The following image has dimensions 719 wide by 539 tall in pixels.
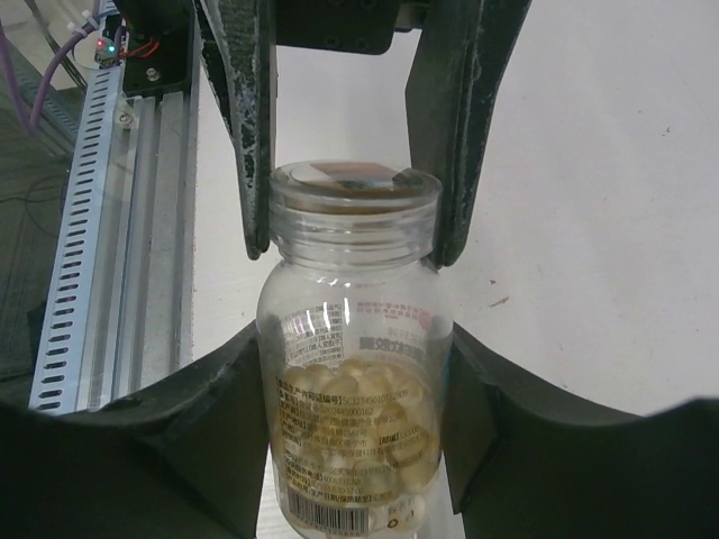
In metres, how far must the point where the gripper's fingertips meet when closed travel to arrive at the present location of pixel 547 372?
0.20

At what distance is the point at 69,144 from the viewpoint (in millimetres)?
991

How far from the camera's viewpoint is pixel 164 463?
60mm

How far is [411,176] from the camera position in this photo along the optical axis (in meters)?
0.10

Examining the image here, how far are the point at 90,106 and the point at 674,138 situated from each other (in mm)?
559

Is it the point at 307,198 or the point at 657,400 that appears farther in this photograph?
the point at 657,400

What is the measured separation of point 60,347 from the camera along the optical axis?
13.52 inches

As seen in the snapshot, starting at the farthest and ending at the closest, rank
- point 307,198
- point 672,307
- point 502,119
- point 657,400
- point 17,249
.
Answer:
point 17,249 > point 502,119 > point 672,307 > point 657,400 > point 307,198

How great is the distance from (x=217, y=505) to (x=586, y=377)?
0.908ft

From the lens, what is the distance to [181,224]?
15.05 inches

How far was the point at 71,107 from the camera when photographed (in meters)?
0.96

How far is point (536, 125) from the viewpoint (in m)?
0.38

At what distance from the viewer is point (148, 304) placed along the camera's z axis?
352mm

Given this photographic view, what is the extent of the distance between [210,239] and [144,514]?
327 millimetres

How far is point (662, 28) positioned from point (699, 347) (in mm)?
312

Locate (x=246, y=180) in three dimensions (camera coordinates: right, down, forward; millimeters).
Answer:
(-25, -20, 97)

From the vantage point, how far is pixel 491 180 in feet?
1.19

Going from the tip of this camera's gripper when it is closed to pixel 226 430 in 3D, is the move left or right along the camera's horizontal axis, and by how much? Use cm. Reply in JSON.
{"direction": "left", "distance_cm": 2.5}

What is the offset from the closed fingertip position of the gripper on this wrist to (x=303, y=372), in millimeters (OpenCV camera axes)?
(-12, 6, -47)

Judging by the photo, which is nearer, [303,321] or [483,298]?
[303,321]

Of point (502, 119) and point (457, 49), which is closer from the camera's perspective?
point (457, 49)

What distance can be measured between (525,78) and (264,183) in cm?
38.7

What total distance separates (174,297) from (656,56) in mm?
478

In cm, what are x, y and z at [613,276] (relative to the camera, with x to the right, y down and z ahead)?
(18.5, 0.3, 31.8)

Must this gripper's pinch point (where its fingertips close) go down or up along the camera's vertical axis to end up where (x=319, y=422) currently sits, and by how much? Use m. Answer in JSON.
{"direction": "down", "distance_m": 0.018}

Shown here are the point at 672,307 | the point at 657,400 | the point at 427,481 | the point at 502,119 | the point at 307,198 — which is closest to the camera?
the point at 307,198

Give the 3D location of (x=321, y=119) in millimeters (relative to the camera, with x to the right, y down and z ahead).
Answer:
(-37, -143, 408)
